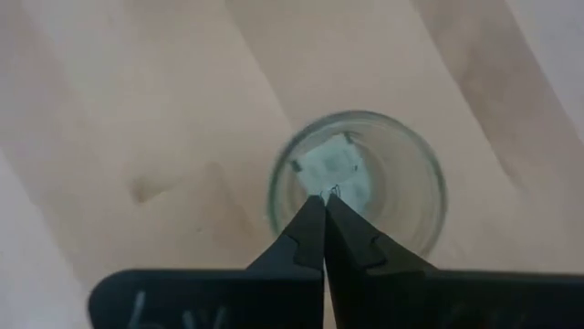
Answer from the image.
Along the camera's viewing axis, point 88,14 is 0.157 m out.
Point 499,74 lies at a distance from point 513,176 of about 0.057 m.
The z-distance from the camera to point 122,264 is 0.152 m.
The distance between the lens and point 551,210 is 0.163 m.
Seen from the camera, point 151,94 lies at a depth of 0.156 m.
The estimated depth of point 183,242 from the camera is 0.154 m.
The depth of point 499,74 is 0.164 m.
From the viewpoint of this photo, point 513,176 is 0.162 m away.
